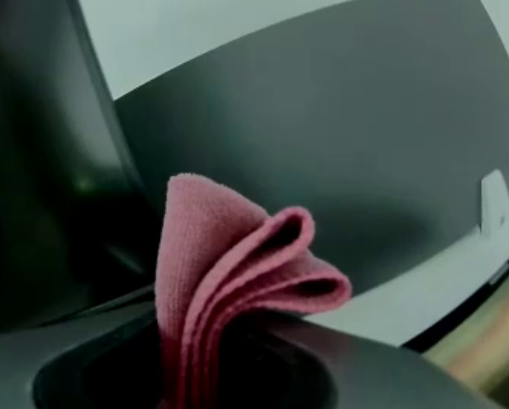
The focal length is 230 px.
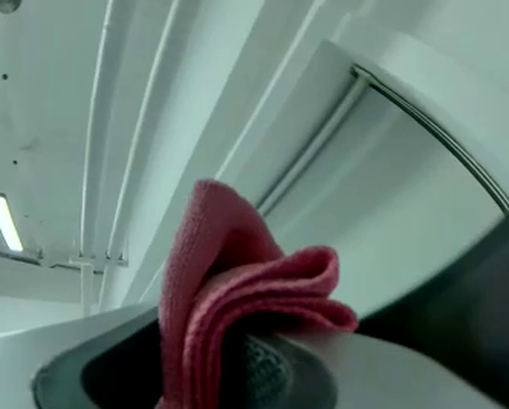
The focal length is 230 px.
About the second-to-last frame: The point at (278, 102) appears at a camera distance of 7.2 in.
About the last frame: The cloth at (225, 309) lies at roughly 3.3 in from the camera.
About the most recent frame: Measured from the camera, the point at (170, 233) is 54.2 in away.
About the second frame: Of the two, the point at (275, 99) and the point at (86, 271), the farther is the point at (86, 271).
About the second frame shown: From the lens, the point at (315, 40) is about 23.4 in away.
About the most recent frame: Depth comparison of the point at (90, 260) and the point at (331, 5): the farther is the point at (90, 260).
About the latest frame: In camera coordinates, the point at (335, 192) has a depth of 30.4 in.
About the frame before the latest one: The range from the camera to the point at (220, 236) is 3.6 in.
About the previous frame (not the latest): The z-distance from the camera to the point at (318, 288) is 3.9 in.
